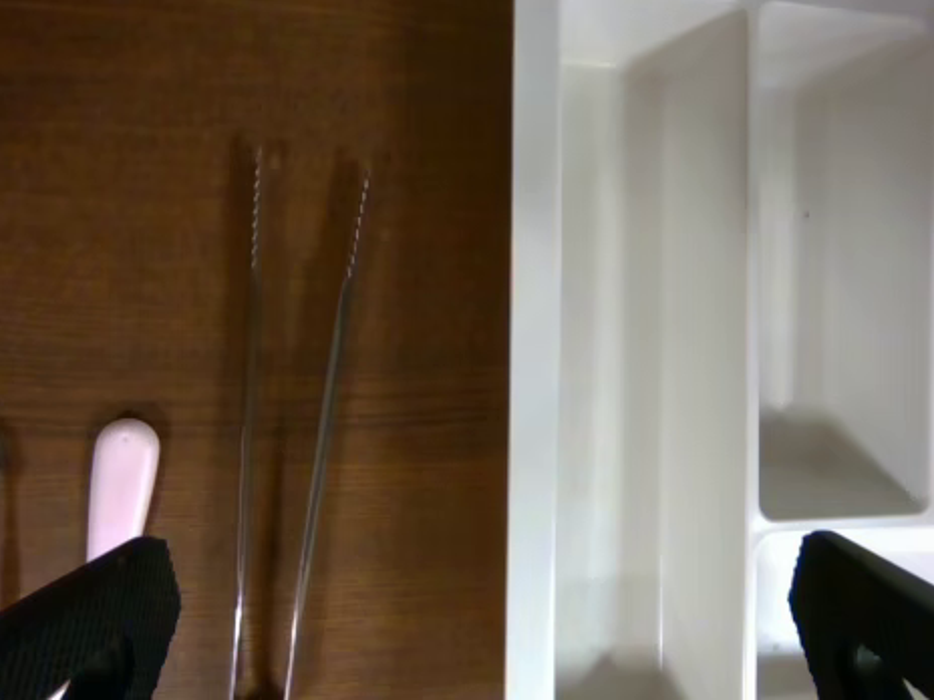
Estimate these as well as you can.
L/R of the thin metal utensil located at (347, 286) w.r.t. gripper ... Left
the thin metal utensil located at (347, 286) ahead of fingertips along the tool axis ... 17.3 cm
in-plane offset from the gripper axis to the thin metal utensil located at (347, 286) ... 5.6 cm left, 2.3 cm down
